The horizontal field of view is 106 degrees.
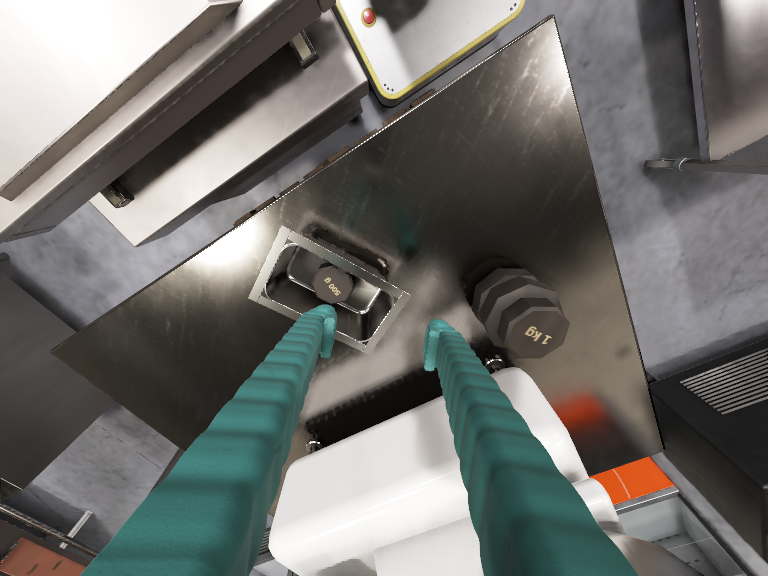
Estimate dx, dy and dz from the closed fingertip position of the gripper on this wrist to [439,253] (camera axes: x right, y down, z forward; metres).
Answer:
(0.083, -0.098, 0.118)

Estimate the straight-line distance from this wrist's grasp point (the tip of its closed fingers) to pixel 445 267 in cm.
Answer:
17.7

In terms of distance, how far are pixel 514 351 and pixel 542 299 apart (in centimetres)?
7.2

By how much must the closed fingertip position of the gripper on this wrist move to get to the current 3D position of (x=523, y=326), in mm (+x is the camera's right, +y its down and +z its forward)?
(168, -4, 45)

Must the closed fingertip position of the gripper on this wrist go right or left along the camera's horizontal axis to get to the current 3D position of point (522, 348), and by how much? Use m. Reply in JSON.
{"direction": "right", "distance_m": 0.174}

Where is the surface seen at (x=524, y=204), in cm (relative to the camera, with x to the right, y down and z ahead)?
(18.8, -11.2, 39.1)

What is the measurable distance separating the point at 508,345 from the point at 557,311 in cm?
6.7

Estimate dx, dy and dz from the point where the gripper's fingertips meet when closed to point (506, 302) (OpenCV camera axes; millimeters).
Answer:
(158, -31, 67)

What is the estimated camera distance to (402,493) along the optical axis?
379 mm

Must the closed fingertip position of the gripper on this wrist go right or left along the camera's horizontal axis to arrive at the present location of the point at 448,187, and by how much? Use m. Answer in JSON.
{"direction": "right", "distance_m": 0.088}

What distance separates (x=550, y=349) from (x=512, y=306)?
2.78 inches

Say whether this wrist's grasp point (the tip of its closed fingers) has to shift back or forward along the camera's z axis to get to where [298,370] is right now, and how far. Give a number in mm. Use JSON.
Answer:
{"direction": "back", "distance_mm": 158}

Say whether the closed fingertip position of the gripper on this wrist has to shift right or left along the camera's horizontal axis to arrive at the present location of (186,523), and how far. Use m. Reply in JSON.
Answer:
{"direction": "left", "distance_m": 0.034}

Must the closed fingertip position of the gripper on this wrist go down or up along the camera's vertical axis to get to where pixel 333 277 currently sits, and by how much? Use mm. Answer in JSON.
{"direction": "up", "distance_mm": 63}

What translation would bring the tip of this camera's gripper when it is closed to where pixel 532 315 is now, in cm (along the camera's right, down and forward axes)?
(17.6, -1.7, 3.9)

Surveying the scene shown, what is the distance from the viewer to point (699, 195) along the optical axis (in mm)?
1429

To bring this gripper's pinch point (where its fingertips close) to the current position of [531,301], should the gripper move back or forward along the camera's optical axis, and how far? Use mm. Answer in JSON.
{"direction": "forward", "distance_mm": 50}

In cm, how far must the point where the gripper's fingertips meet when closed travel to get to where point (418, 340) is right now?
19.4

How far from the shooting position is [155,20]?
31.5cm

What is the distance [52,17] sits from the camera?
312 millimetres
